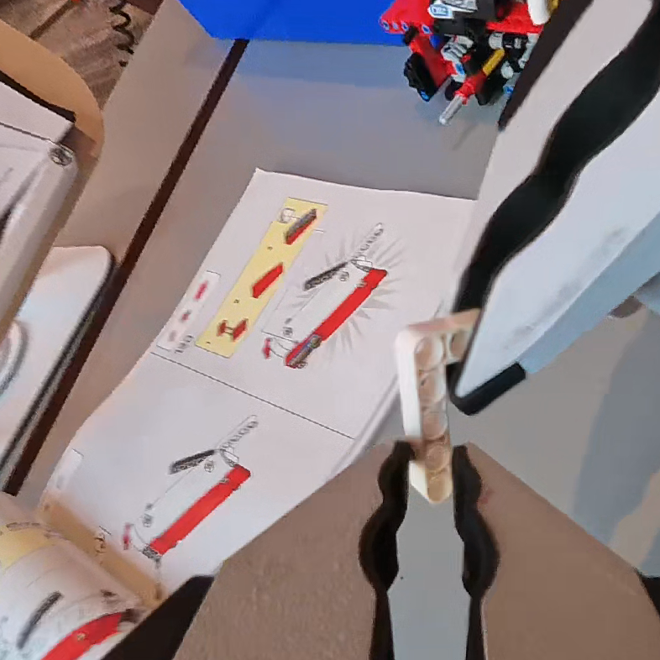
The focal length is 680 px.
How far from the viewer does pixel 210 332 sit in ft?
1.37

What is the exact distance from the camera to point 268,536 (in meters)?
0.10

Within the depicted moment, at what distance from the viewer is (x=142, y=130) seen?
638 mm

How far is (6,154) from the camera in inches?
18.50

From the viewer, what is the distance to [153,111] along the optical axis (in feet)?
2.12

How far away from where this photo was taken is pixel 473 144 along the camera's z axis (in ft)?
1.24

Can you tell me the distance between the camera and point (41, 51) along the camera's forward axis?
1.693 ft

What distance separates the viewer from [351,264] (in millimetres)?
379

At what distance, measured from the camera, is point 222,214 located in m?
0.49
